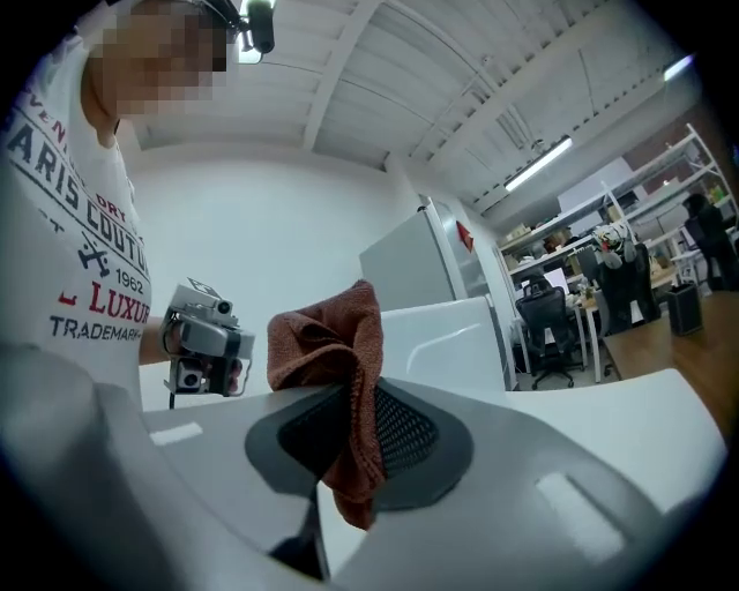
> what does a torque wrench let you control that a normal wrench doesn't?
How tightly a fastener is turned
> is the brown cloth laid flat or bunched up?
Bunched up and hanging
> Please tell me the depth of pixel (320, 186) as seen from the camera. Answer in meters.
approx. 1.33 meters
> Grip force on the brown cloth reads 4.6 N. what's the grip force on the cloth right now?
4.6 N
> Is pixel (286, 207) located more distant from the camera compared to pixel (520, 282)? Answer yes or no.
no
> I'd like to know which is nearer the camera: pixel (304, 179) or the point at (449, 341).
the point at (449, 341)
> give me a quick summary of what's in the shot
A gripper holds up a brown cloth while a person in a white printed t-shirt holds another camera-fitted device beside it, with desks and office chairs in the background.
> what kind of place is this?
It's an indoor workspace with white walls, desks, office chairs and metal shelving.
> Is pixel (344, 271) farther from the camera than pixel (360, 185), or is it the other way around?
pixel (360, 185)
